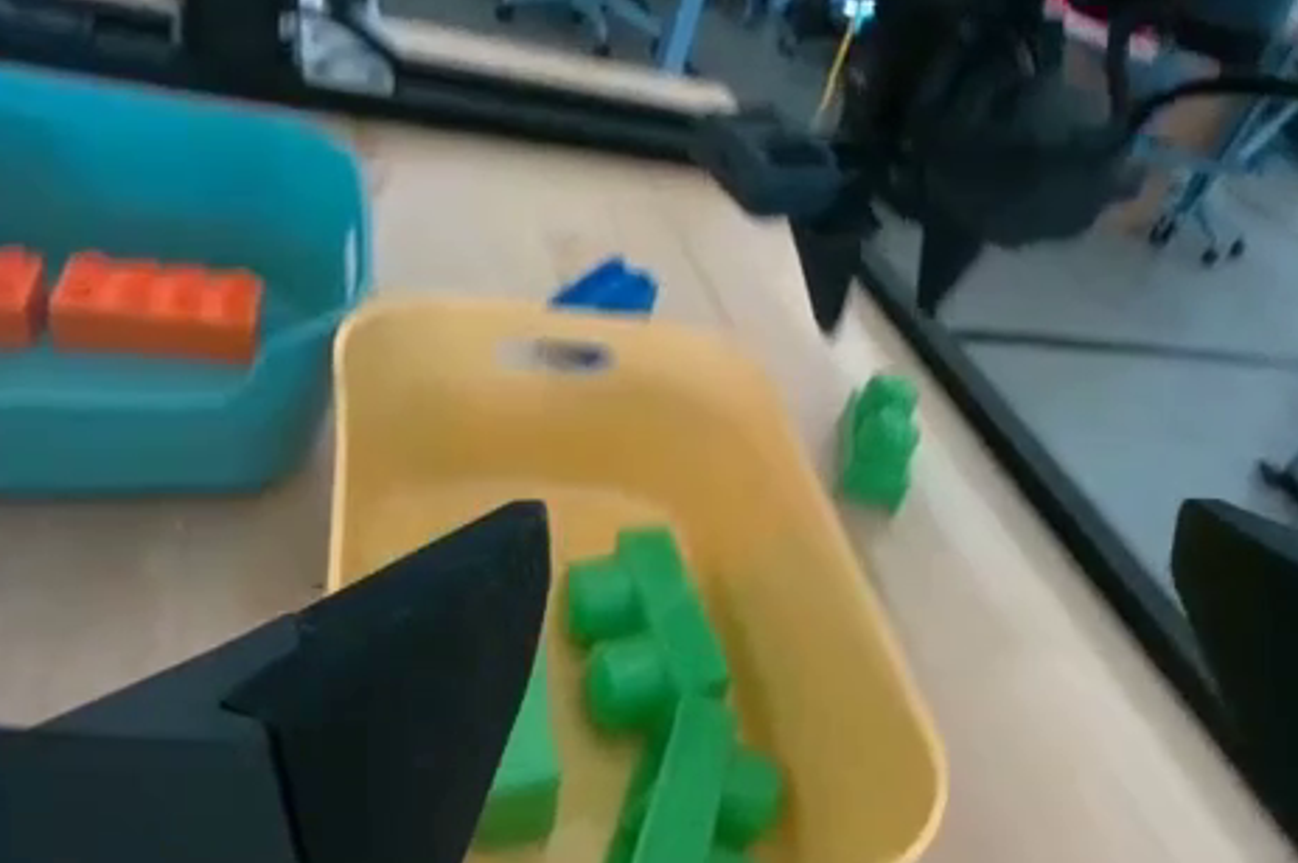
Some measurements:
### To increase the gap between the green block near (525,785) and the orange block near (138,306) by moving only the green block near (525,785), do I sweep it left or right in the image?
right

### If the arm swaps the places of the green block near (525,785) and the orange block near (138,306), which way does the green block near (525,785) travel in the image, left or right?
left

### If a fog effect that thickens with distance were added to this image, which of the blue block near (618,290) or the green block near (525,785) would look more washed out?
the blue block

